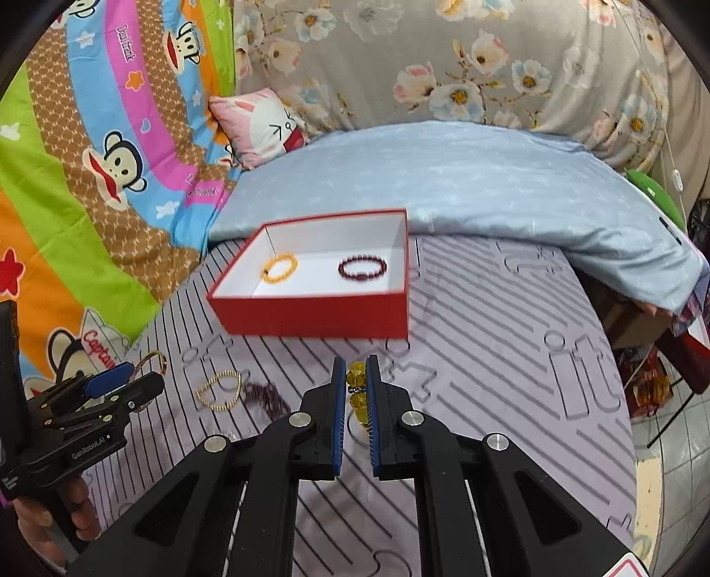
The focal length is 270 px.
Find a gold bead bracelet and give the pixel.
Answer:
(220,391)

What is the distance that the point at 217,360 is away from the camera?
30.2cm

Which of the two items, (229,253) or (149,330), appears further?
(229,253)

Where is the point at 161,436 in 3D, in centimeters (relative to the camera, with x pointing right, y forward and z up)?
(-22.3, 22.7, -15.7)

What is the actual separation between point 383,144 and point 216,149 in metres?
0.58

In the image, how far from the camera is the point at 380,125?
3.307 ft

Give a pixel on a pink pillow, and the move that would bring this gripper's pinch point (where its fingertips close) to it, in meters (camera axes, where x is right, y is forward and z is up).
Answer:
[262, 124], offset (-0.354, 0.712, 0.690)

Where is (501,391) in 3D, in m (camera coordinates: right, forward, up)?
(0.134, 0.218, -0.085)

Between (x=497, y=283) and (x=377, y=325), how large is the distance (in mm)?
173

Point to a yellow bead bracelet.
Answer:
(356, 378)

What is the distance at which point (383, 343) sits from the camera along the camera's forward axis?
286mm

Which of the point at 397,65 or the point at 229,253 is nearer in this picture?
the point at 229,253

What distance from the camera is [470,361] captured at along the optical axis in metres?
0.25

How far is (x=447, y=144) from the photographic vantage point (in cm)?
77.0

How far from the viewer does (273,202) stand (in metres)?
0.56

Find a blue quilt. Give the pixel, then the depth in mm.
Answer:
[488, 187], 484 mm

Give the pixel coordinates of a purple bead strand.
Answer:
(266, 400)

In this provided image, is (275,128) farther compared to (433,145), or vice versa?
(275,128)

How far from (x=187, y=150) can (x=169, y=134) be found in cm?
9.7

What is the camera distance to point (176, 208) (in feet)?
1.73

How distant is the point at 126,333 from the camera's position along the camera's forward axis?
34.4 cm

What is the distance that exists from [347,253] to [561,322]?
1.046 feet
